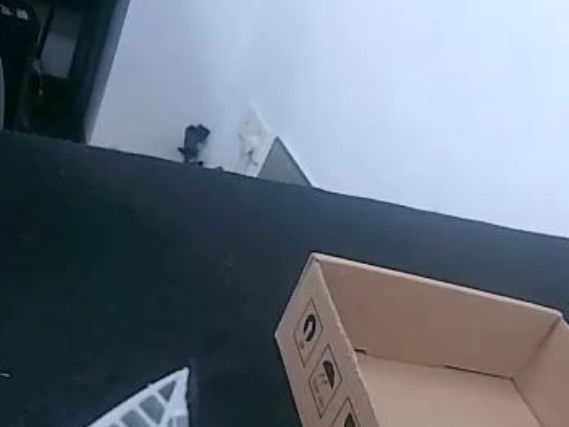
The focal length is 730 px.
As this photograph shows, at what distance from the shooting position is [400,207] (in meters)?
0.604

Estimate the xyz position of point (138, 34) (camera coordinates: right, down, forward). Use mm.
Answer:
(-349, -424, 1791)

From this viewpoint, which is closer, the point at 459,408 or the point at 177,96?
the point at 459,408

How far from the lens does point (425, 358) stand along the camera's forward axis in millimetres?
413

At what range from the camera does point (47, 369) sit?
1.008 feet

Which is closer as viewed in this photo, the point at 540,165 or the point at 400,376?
the point at 400,376

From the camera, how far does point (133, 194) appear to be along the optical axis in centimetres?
46.0

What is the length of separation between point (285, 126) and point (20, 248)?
1258 millimetres

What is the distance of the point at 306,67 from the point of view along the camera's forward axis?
155.4 cm

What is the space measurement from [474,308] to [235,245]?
14.9 cm

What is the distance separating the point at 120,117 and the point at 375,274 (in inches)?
63.67

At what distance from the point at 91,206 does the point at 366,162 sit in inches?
36.77

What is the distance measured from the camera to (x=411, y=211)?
607 mm

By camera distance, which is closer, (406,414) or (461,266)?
(406,414)

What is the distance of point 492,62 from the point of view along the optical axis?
3.555ft

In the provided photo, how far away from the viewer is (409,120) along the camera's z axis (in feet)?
4.038

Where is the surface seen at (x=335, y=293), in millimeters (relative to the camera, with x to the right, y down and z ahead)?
(26, 41, 375)

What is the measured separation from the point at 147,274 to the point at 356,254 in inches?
6.46

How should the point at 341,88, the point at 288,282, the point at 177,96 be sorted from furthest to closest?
the point at 177,96, the point at 341,88, the point at 288,282

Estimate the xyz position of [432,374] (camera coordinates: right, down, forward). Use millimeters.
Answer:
(83, 91, 409)

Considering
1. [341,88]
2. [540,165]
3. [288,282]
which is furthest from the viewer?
[341,88]

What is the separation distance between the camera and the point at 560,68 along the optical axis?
38.28 inches

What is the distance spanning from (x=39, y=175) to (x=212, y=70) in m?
1.434
